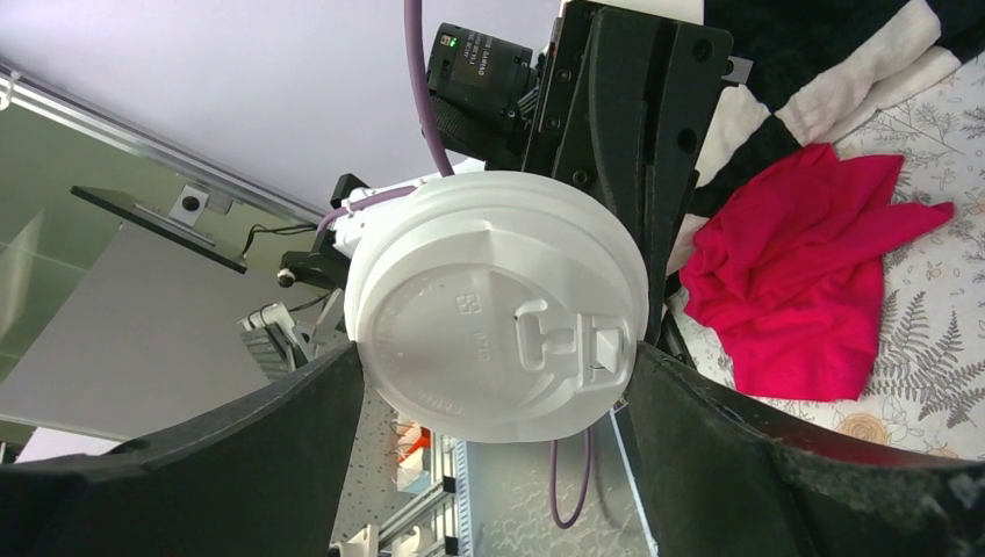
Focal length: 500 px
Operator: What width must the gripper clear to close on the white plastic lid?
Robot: about 8.0 centimeters
